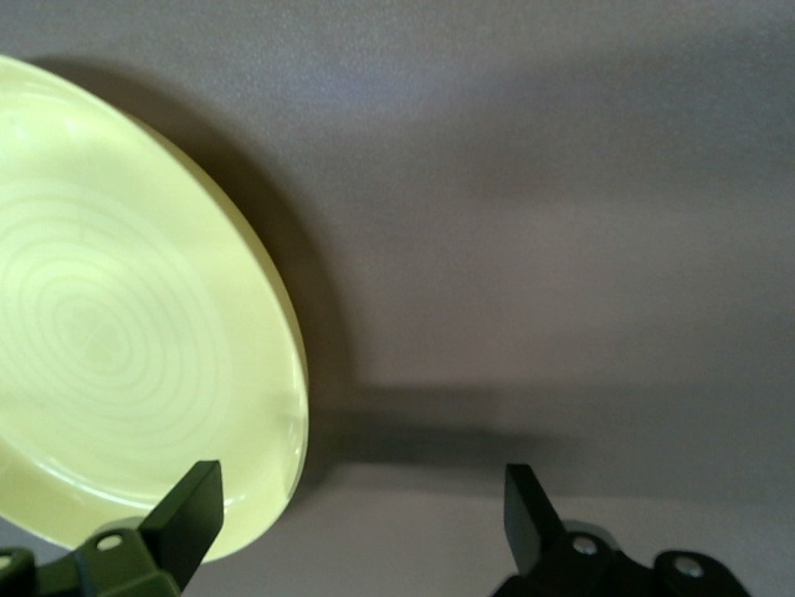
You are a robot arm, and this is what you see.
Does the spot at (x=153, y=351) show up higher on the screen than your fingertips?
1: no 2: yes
2
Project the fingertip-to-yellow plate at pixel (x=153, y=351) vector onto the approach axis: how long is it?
0.7 cm.
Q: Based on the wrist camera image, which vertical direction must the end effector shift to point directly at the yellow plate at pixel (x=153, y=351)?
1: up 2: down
1
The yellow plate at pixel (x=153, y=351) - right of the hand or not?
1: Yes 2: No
2
